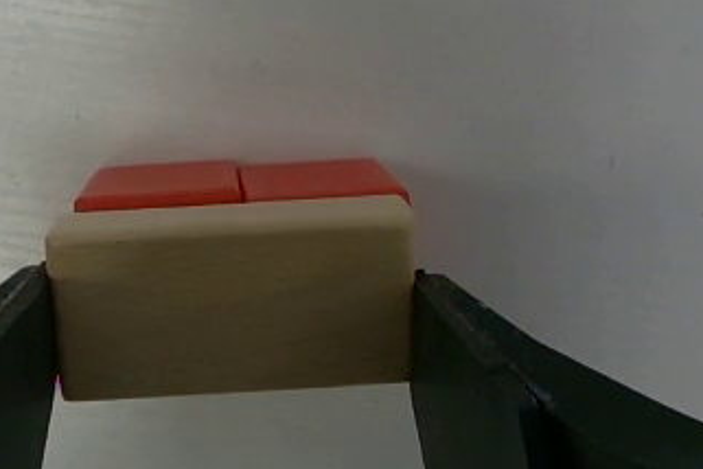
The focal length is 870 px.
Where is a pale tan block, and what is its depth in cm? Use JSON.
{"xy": [231, 296], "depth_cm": 14.2}
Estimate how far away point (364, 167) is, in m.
0.169
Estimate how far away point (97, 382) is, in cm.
14.5
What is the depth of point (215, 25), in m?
0.173
